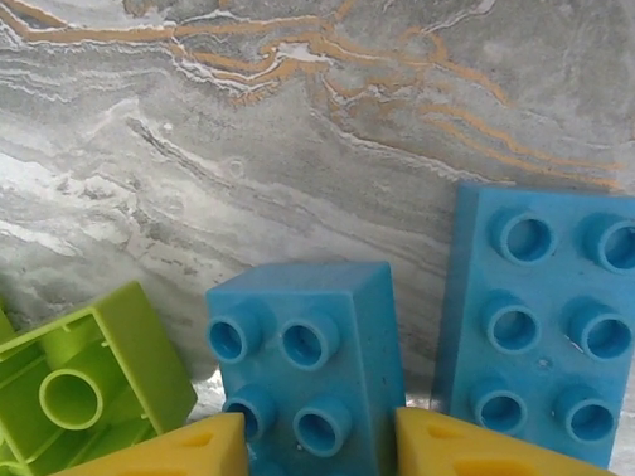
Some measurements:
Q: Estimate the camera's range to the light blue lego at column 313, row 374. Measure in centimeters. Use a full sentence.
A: From the viewpoint of this photo, the light blue lego at column 313, row 374 is 8 cm away.
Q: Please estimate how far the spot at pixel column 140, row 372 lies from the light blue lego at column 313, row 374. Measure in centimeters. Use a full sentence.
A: Measured in 3D, the distance from the spot at pixel column 140, row 372 to the light blue lego at column 313, row 374 is 4 cm.
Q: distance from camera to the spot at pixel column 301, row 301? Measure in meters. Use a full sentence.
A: The range from the camera to the spot at pixel column 301, row 301 is 0.08 m.
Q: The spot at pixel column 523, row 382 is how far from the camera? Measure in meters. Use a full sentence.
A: Along the camera's viewing axis, the spot at pixel column 523, row 382 is 0.09 m out.
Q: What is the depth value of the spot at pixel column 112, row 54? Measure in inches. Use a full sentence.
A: The spot at pixel column 112, row 54 sits 4 in from the camera.
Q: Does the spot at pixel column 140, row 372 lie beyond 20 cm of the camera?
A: No.
